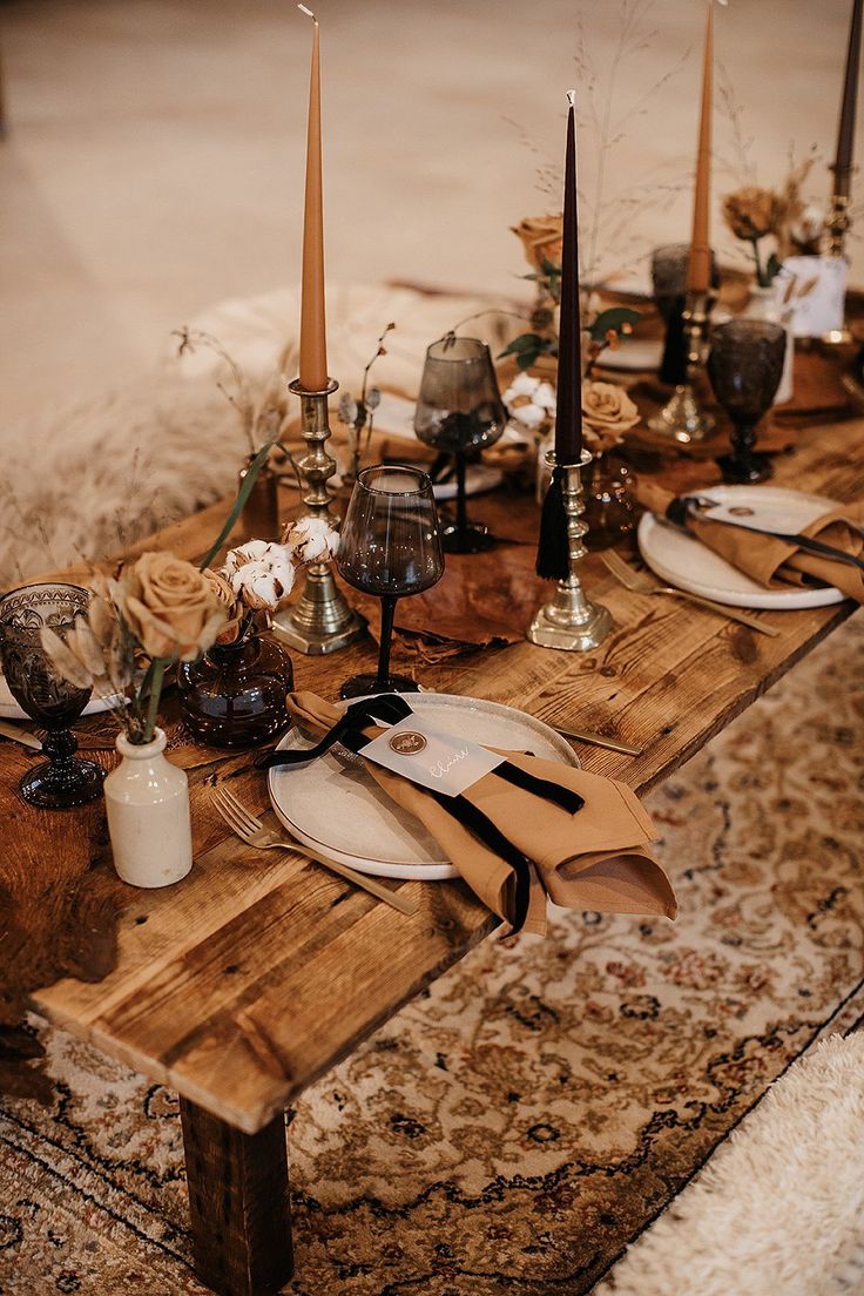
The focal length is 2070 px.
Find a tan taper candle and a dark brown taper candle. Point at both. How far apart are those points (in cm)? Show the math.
Tan taper candle: at (314, 244), depth ≈ 167.0 cm
Dark brown taper candle: at (571, 315), depth ≈ 166.4 cm
Gap across the image ≈ 21.4 cm
Depth gap = 167.0 - 166.4 = 0.6 cm
Total distance = √(gap across the image² + depth gap²) = √(21.4² + 0.6²) = 21.4 cm
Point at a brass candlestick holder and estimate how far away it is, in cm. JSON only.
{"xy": [321, 588], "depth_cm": 179.1}
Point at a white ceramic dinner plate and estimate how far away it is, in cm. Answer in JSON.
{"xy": [370, 812], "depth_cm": 155.2}
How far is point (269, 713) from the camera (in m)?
1.643
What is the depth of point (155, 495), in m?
2.357
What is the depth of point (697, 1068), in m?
1.919
